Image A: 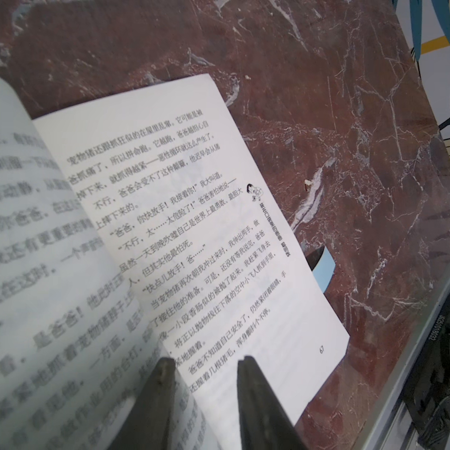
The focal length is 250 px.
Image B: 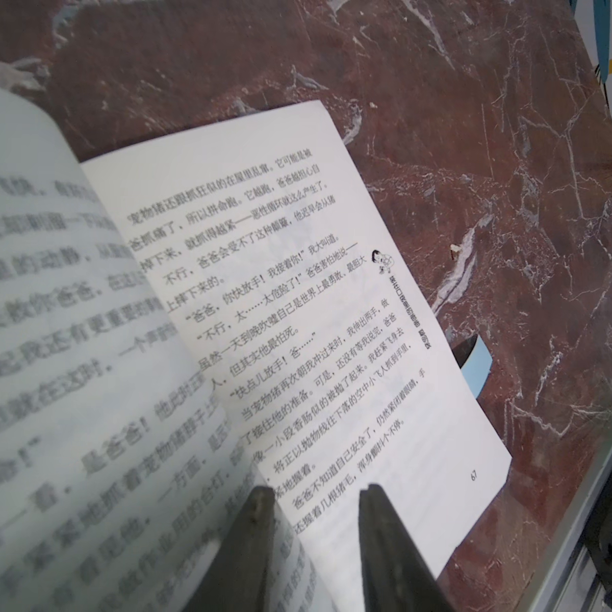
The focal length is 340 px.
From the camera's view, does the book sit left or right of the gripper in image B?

left

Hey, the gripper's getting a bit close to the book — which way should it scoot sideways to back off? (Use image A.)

right

